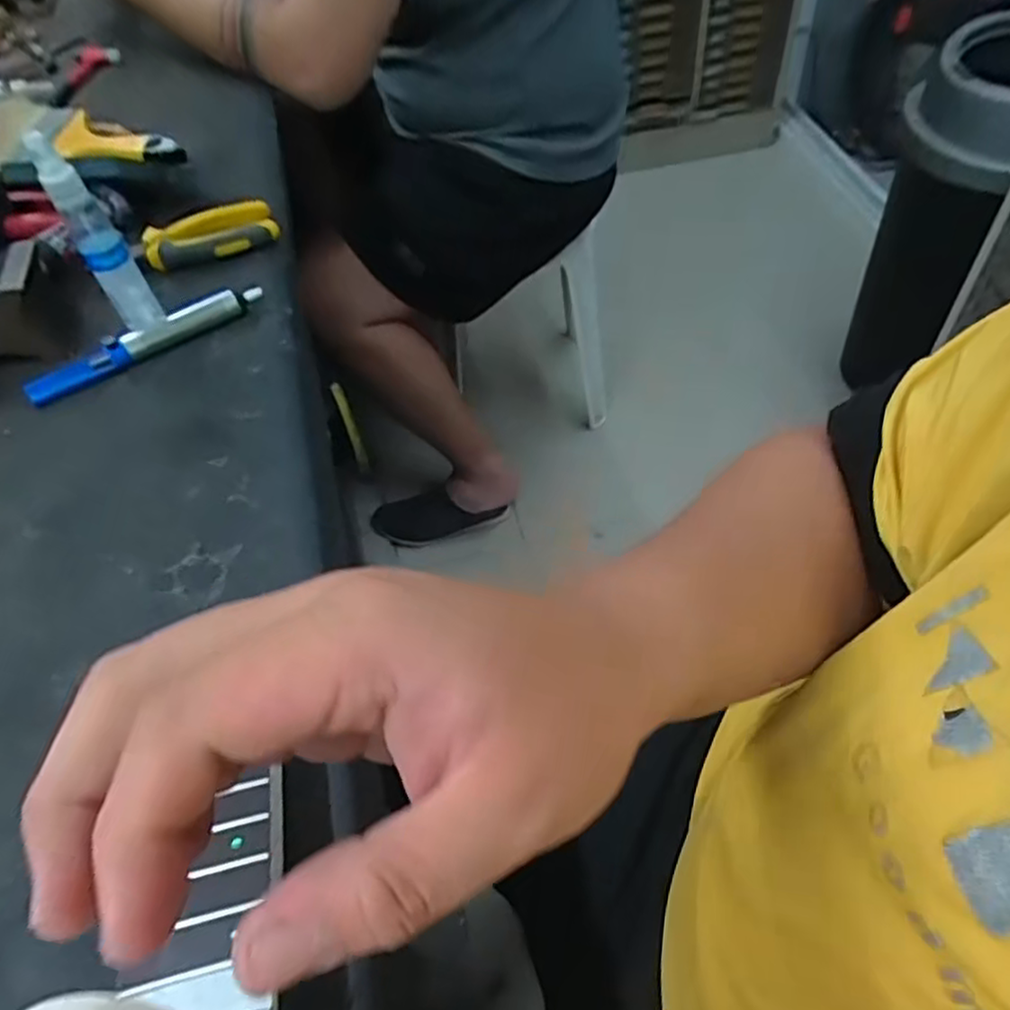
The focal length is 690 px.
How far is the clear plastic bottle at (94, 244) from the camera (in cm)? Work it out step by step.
Opposite edges: (35, 131), (150, 329)
Real size ≈ 16.1 cm
Size in the image = √((150 − 35)² + (329 − 131)²) = 229 px
Depth = focal length × real size / size in the image = 690 × 16.1 / 229 = 48.5 cm
